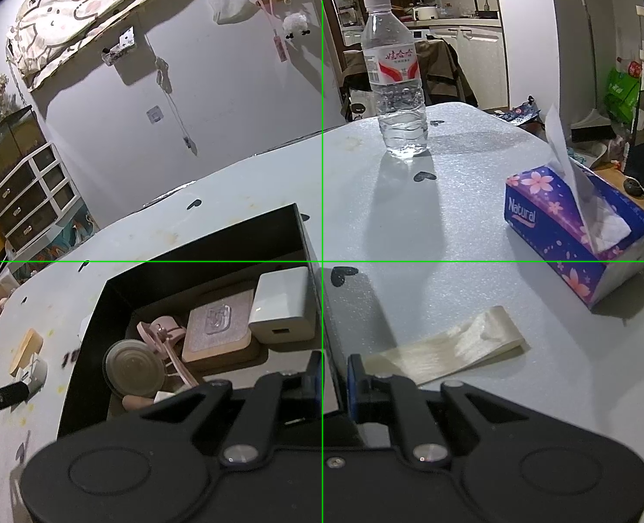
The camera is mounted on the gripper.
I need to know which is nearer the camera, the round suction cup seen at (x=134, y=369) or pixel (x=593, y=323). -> pixel (x=593, y=323)
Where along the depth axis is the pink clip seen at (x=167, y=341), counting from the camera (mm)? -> 233
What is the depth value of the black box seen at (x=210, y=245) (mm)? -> 255
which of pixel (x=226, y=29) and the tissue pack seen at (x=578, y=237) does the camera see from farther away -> pixel (x=226, y=29)
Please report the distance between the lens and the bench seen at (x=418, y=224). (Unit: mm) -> 296
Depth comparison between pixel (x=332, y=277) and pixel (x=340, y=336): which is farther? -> pixel (x=332, y=277)
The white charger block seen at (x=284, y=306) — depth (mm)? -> 222
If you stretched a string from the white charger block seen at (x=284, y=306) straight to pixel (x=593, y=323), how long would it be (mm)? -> 224
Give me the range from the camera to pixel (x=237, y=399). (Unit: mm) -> 80
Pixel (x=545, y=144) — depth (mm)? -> 347
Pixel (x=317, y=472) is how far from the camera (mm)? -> 48
